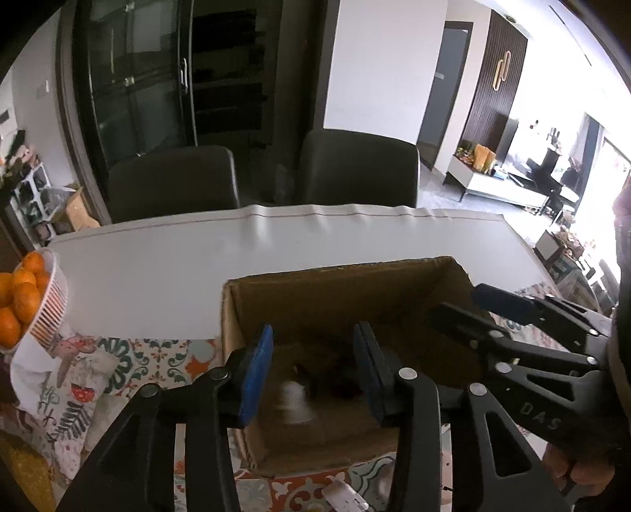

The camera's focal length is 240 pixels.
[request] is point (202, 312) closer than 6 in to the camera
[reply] No.
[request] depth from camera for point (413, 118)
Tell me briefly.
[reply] About 45.9 in.
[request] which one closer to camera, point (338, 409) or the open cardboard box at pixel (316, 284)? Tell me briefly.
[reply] Looks like the open cardboard box at pixel (316, 284).
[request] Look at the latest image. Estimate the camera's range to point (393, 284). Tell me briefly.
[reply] About 9.7 in from the camera.
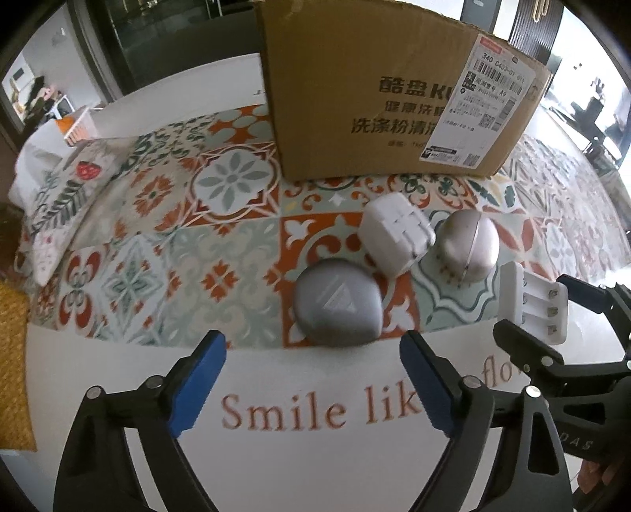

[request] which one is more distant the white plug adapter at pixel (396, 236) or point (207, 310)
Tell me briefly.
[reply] Point (207, 310) is farther.
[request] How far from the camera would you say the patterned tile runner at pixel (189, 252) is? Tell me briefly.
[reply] Approximately 7.1 in.
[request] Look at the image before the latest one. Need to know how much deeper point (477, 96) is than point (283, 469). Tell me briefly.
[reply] Just about 58.9 in.
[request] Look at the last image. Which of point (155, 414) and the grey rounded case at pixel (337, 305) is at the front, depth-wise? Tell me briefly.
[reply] Going with point (155, 414).
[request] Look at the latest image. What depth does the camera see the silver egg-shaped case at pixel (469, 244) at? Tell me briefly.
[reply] 5.8 in or so.
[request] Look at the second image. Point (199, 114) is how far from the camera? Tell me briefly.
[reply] Point (199, 114) sits about 10.6 in away.
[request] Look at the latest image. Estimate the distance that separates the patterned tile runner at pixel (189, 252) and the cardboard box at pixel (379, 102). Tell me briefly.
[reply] Roughly 7.1 in in a straight line.
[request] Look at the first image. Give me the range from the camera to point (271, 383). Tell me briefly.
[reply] Roughly 10.6 in from the viewpoint.
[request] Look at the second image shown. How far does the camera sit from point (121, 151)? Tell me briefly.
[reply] Estimated at 8.7 in.
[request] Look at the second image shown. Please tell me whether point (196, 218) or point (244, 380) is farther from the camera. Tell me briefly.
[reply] Point (196, 218) is deeper.
